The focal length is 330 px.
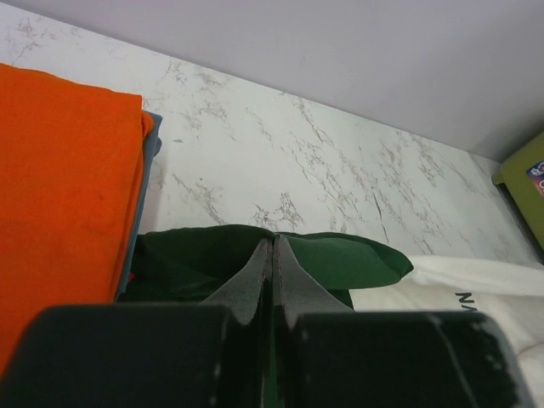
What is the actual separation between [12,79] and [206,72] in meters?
0.327

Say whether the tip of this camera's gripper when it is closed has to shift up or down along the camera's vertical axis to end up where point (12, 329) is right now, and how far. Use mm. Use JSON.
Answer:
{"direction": "down", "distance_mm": 36}

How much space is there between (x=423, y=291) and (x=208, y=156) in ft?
1.069

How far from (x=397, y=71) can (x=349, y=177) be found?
20.7 cm

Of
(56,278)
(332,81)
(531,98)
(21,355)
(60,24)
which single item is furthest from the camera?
(531,98)

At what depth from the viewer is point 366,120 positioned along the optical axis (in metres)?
0.631

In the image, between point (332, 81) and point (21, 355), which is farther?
point (332, 81)

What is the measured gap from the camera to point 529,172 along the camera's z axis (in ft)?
2.040

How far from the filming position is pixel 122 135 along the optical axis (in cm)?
22.7

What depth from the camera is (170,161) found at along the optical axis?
1.288 ft

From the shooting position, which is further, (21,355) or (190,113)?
(190,113)

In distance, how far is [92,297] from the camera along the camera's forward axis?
156mm

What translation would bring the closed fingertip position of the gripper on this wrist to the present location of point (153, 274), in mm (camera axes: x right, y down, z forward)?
(-85, 30, 83)

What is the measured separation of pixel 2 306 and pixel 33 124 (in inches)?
4.54

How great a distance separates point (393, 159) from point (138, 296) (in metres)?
0.495

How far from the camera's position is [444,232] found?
53.1cm

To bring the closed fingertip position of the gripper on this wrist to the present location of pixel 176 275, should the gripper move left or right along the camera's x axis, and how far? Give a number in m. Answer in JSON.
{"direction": "left", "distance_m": 0.066}

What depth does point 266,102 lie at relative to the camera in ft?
1.750

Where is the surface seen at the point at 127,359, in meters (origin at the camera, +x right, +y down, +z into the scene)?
(-0.014, 0.014, 0.031)

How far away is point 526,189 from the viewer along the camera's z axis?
62.1 centimetres

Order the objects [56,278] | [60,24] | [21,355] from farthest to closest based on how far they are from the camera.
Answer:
1. [60,24]
2. [56,278]
3. [21,355]

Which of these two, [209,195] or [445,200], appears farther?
[445,200]

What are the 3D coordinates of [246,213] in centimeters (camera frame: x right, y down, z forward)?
(-3.5, 1.0, 39.5)

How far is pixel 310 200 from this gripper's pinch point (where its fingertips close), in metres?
0.305

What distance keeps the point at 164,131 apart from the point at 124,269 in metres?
0.249

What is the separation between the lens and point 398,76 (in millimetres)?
562

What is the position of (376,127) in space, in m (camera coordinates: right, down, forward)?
(0.190, -0.148, 0.631)
